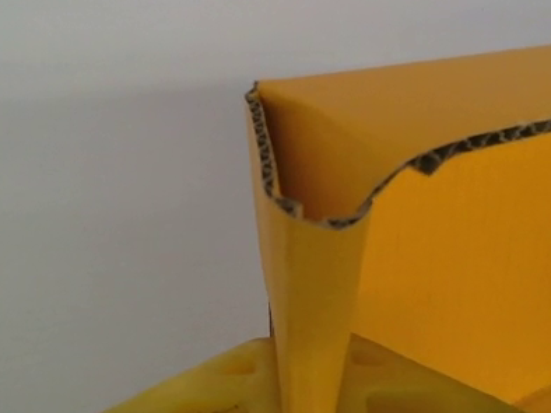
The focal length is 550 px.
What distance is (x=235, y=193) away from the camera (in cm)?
30.3

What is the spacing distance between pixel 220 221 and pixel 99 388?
3.86 inches

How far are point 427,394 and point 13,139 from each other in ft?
0.919

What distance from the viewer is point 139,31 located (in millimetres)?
356

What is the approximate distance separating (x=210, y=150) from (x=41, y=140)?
0.300 feet

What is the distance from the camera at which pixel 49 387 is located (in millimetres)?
235

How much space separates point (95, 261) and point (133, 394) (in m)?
0.065

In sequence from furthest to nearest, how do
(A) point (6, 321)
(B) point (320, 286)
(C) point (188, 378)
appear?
(A) point (6, 321), (C) point (188, 378), (B) point (320, 286)

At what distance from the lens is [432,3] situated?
44.1cm

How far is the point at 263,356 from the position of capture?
8.4cm

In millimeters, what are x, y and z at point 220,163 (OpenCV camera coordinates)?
(-31, -25, 313)

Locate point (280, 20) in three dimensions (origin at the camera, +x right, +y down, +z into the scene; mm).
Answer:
(4, -136, 390)

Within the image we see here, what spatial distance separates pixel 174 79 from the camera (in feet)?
1.113

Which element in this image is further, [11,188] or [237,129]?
[237,129]

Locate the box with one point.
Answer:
(518,249)

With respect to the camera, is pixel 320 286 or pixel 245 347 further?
pixel 245 347

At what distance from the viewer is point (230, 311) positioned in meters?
0.268

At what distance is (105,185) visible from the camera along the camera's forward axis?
0.952 feet
